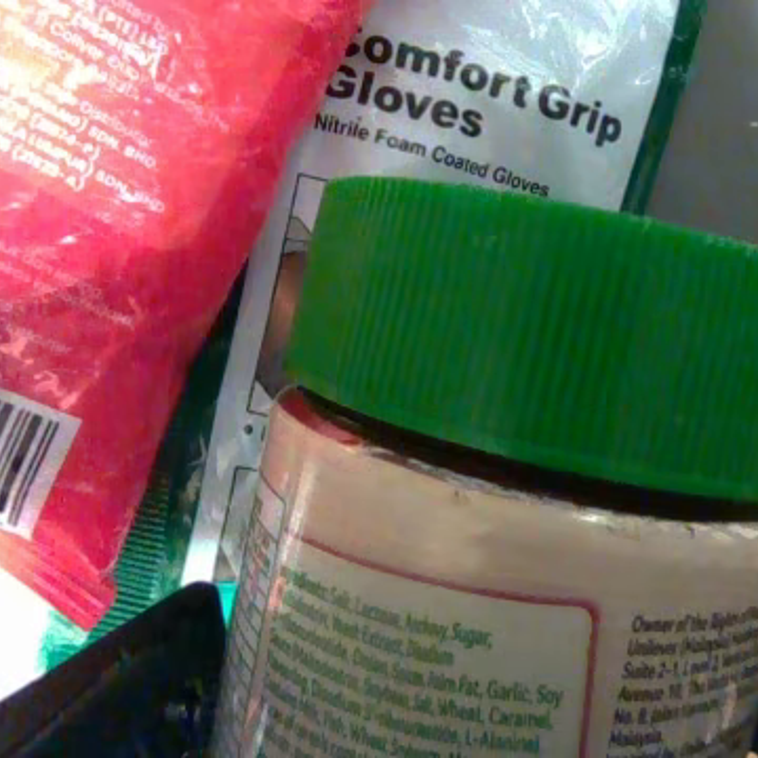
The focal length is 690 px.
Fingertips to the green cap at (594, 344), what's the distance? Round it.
Roughly 5cm.

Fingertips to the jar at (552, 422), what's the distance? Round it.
Roughly 5cm.

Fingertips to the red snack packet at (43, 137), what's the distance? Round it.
Roughly 8cm.

